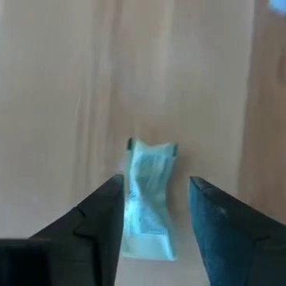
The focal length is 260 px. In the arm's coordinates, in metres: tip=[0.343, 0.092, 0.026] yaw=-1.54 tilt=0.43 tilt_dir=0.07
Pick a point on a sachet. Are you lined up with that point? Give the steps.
Sachet: at (147, 199)
Where the gripper would land: (157, 186)
Gap right in the image ≈ -0.005 m
Gap up in the image ≈ -0.007 m
Image right, in the arm's axes = (cos(yaw), sin(yaw)) = (cos(-1.54), sin(-1.54)) = (0.031, -1.000)
Image up, in the arm's axes = (-sin(yaw), cos(yaw)) = (1.000, 0.031)
Move = gap right * image right + gap up * image up = -0.005 * (0.031, -1.000) + (-0.007) * (1.000, 0.031) = (-0.007, 0.005) m
New position = tip + move = (0.343, 0.092) + (-0.007, 0.005) = (0.336, 0.097) m
Distance to move = sqrt((-0.007)^2 + 0.005^2) = 0.009 m
Lined up (within 0.02 m)? 0.009 < 0.02, so yes
